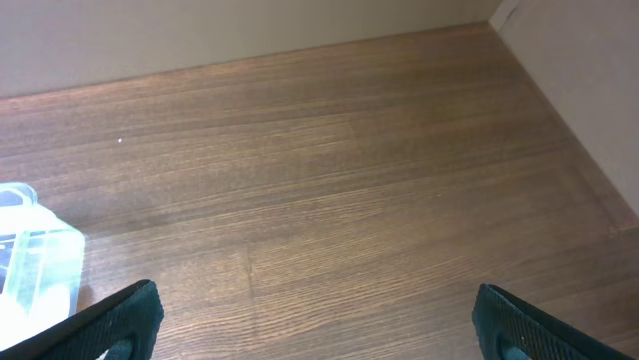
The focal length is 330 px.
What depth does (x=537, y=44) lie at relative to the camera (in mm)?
493

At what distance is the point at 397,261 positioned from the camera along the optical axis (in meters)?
0.363

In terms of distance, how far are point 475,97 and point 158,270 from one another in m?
0.483

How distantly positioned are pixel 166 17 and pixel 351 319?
41.3cm

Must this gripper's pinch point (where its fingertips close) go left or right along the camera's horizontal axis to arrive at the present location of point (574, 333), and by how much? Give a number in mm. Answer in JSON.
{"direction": "right", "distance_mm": 52}

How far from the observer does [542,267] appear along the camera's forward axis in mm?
371

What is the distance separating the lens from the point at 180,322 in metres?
0.322

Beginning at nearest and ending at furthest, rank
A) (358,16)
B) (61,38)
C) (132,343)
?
(132,343), (61,38), (358,16)

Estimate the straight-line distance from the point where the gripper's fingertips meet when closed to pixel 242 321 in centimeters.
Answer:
26.6

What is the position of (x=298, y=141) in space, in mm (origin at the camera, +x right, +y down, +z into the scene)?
(-24, -49, 427)

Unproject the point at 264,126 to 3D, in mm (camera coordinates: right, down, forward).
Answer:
(-70, -70, 434)

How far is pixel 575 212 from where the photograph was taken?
0.406m

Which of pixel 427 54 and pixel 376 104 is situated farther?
pixel 427 54

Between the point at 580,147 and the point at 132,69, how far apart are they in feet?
2.096

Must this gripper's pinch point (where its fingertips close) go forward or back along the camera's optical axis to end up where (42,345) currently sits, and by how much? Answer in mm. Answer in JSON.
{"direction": "back", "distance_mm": 37}

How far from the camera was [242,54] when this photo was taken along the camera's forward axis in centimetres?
47.9

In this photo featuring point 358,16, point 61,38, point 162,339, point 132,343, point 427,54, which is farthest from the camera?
point 427,54

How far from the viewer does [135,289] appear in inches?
3.28

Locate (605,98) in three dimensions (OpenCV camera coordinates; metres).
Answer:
(0.379, -0.105, 0.420)

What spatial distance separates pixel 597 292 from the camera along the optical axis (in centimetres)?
36.2

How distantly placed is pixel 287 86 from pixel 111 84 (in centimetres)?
24.6

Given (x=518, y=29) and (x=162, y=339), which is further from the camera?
(x=518, y=29)

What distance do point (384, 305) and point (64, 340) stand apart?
322 mm

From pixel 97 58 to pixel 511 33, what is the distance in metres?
0.624

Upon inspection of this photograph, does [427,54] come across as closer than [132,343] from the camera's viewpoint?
No

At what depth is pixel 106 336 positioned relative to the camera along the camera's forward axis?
71mm

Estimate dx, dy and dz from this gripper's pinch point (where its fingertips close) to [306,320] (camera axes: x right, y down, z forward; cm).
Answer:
(-1.0, 11.0, 23.5)
